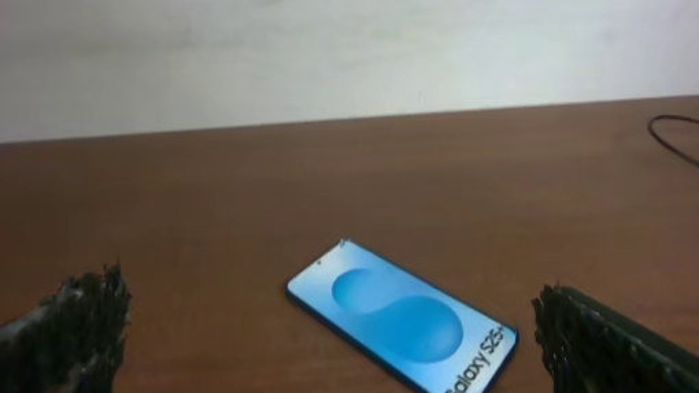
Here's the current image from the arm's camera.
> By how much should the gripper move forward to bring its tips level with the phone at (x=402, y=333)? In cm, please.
About 14.4 cm
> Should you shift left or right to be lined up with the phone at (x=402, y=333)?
Right
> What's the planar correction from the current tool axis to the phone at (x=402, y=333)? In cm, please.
4.2 cm to the right, 17.2 cm down
